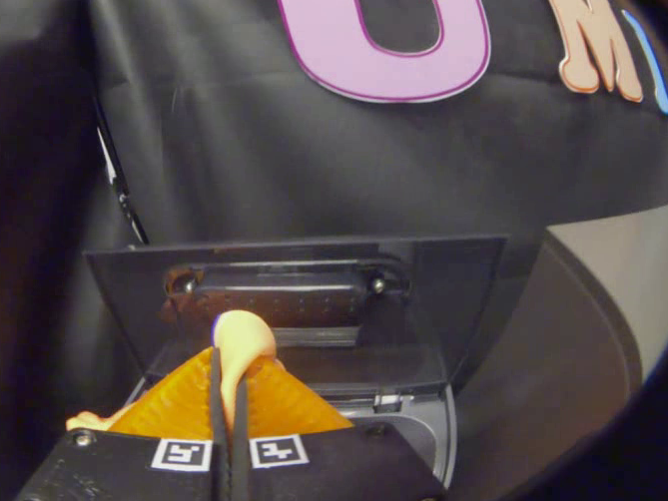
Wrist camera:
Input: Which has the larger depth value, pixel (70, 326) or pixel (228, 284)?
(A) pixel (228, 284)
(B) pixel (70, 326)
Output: (B) pixel (70, 326)
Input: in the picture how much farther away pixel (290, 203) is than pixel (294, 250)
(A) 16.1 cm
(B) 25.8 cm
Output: (B) 25.8 cm
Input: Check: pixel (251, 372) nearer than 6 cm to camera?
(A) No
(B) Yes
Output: (A) No
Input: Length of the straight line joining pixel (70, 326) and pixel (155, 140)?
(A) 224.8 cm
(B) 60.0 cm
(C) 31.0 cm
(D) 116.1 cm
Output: (C) 31.0 cm
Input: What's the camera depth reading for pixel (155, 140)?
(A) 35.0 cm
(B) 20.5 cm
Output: (A) 35.0 cm
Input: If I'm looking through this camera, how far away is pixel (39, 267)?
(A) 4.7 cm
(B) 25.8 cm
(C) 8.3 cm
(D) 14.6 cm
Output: (B) 25.8 cm
